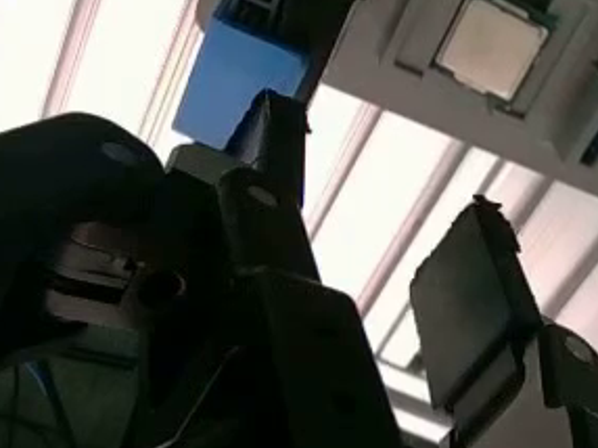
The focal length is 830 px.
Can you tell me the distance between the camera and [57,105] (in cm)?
35.2

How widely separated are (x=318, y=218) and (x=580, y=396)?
264mm

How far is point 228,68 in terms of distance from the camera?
16.7cm

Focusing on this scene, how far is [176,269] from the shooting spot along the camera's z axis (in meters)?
0.109

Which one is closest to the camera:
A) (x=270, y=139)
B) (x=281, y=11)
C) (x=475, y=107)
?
(x=270, y=139)

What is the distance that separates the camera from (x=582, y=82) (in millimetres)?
318

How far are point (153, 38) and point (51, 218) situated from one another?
253 mm

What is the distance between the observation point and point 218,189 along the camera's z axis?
0.378 feet

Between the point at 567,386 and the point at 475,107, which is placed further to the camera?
the point at 475,107

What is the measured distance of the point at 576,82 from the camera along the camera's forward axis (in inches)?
12.52

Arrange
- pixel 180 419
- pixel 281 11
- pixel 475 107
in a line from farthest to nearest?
pixel 475 107 → pixel 281 11 → pixel 180 419

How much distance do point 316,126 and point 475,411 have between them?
23.5 cm

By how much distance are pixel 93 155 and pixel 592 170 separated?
0.905 feet

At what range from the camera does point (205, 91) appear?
0.171m

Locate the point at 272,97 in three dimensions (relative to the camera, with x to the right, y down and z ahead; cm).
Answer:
(-0.5, -2.2, 14.8)

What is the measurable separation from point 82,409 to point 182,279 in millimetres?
1487

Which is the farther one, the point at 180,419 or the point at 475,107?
the point at 475,107

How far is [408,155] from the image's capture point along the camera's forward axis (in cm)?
35.1

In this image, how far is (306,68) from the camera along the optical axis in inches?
6.58

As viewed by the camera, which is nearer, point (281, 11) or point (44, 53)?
point (281, 11)

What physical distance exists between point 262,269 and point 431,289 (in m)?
0.063

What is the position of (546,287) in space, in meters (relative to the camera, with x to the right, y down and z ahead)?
(0.114, 0.029, 0.380)

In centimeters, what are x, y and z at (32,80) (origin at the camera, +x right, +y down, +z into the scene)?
(-11.0, -5.9, 34.7)
